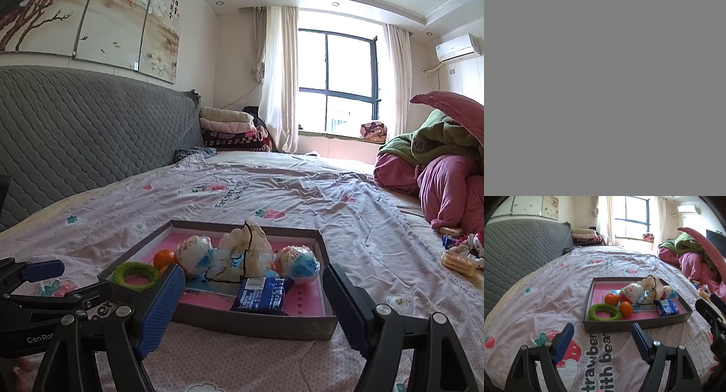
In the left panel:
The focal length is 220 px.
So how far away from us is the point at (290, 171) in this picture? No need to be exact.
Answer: 94 cm
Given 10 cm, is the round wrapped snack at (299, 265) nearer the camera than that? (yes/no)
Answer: no
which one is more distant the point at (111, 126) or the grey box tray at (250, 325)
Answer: the point at (111, 126)
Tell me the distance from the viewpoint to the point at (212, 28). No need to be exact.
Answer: 239 cm
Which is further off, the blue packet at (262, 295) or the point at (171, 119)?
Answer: the point at (171, 119)
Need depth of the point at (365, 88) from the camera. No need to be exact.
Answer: 291 cm
